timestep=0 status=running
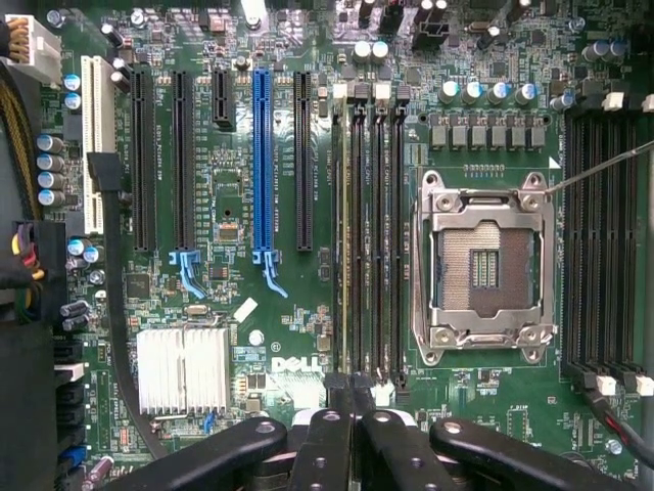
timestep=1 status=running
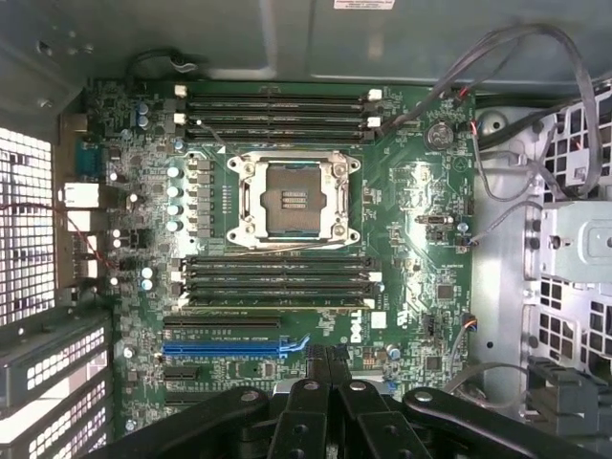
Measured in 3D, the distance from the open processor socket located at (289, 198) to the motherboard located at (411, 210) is 3.8 inches.
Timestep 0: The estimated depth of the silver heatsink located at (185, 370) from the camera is 8.0 inches.
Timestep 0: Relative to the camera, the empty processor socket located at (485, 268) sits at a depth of 8.4 inches.
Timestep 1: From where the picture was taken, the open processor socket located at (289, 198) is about 11.5 inches away.
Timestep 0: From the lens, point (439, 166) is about 8.4 inches away.
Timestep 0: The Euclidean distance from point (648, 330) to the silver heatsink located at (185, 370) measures 9.7 inches.
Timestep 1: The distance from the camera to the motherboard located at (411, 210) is 11.8 inches.
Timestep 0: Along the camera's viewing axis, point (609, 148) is 8.4 inches out.
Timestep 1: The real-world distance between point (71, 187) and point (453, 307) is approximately 11.9 inches.
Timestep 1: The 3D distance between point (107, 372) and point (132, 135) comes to 7.3 inches.
